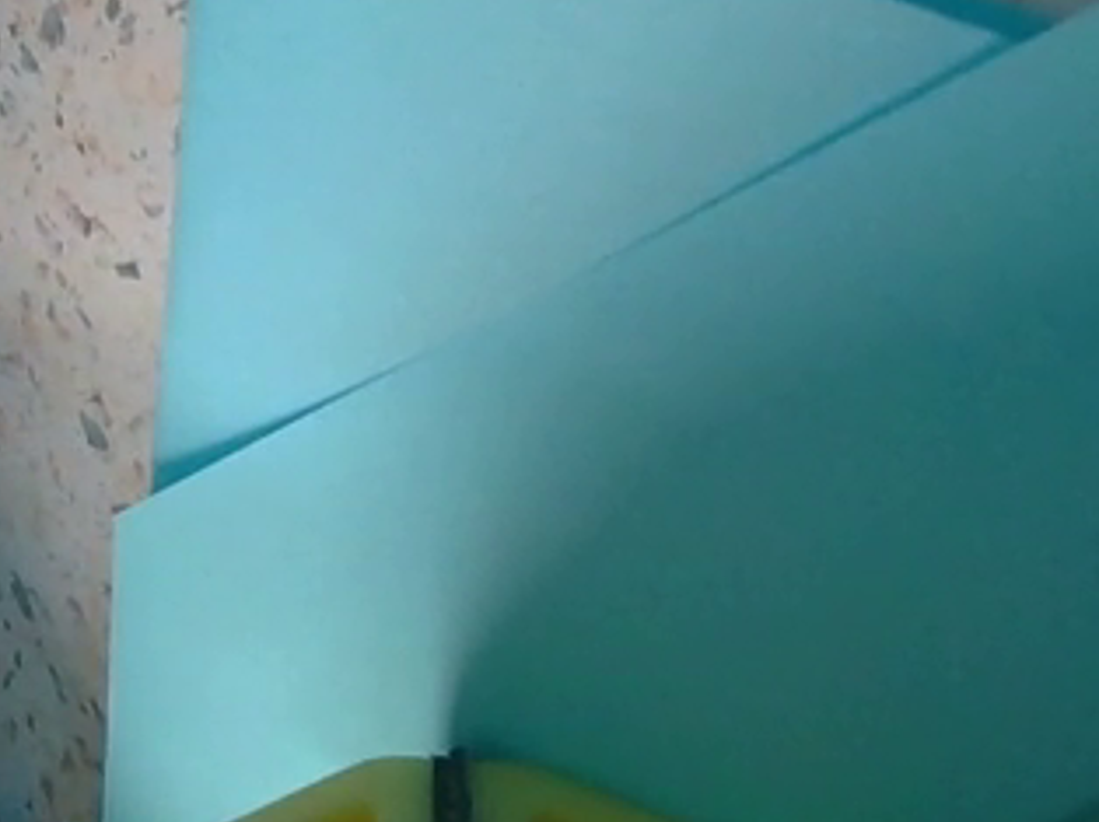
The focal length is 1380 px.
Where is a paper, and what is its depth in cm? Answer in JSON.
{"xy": [1076, 414], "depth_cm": 5.9}
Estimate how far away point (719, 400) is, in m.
0.07
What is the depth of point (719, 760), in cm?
7.7
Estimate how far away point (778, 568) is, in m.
0.07
